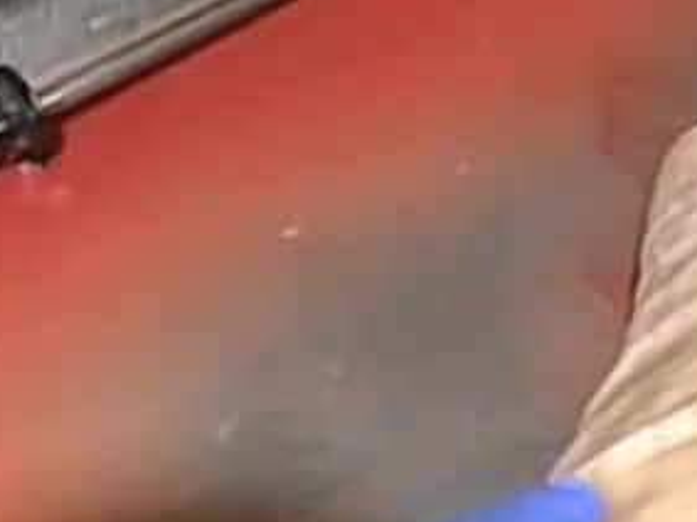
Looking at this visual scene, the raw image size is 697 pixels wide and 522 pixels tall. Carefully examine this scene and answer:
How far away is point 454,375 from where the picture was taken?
0.64 meters

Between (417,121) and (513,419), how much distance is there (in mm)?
134

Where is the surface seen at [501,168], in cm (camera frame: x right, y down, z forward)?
(5.9, -3.6, 68.9)

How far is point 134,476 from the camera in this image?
60.8cm

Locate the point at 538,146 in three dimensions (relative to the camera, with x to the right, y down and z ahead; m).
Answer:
(0.073, -0.045, 0.693)

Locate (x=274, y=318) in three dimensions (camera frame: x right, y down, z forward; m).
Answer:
(-0.027, 0.021, 0.647)

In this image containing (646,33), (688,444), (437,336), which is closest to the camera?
(688,444)

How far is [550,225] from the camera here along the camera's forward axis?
0.68 meters

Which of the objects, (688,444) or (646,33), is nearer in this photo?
(688,444)

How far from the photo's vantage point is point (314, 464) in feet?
2.01

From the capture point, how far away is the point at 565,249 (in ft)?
2.19

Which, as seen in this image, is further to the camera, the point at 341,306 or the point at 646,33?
the point at 646,33

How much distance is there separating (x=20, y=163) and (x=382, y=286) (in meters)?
0.15

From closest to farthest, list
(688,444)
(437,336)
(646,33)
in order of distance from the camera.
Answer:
(688,444)
(437,336)
(646,33)

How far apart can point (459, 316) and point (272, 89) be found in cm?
12.6

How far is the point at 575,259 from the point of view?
666mm

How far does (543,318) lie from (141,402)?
149mm

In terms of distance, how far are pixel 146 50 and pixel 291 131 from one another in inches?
2.72

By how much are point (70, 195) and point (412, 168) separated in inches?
5.22

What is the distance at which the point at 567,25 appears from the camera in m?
0.73

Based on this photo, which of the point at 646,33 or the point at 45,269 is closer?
the point at 45,269

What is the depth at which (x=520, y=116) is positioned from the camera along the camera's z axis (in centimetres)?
70.1

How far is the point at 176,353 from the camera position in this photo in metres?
0.64
